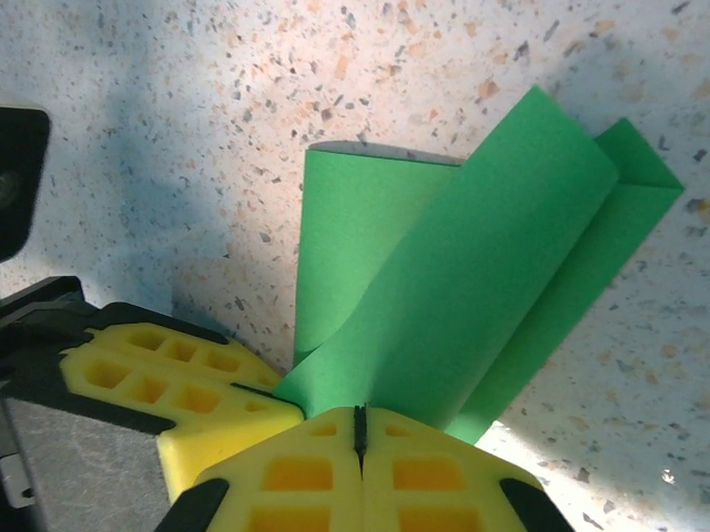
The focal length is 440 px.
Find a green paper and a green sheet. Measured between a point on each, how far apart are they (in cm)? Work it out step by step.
Green paper: pixel (445, 302), depth ≈ 8.6 cm
Green sheet: pixel (427, 263), depth ≈ 8.7 cm
Gap across the image ≈ 0.8 cm
Depth gap = 8.7 - 8.6 = 0.1 cm
Total distance = √(gap across the image² + depth gap²) = √(0.8² + 0.1²) = 0.8 cm
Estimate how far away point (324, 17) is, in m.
0.10
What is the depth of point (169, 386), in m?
0.11
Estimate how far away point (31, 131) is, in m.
0.11
